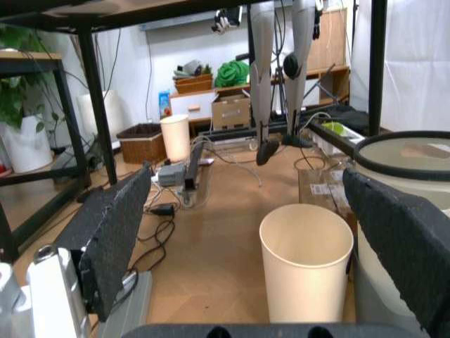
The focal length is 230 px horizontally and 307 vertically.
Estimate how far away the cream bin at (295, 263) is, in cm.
53.7
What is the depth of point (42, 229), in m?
1.352
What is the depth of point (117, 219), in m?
0.084
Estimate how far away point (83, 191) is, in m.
1.721
